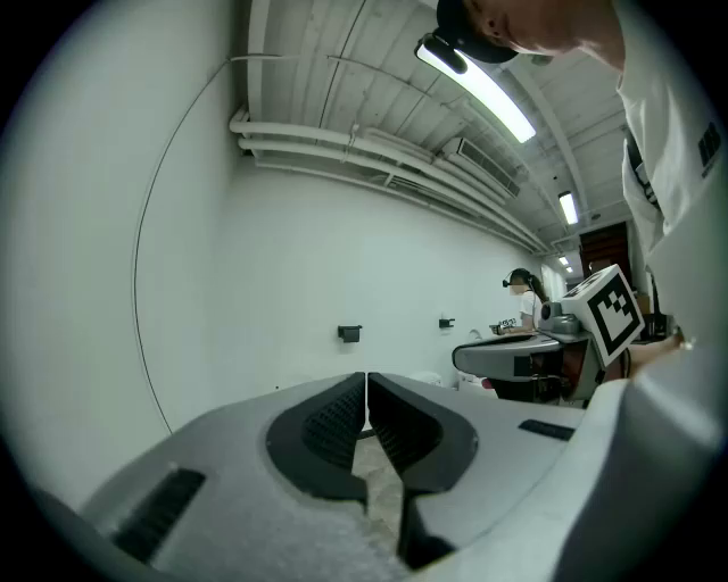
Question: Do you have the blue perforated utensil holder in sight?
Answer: no

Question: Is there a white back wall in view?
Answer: yes

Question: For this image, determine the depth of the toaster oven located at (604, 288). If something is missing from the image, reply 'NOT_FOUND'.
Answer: NOT_FOUND

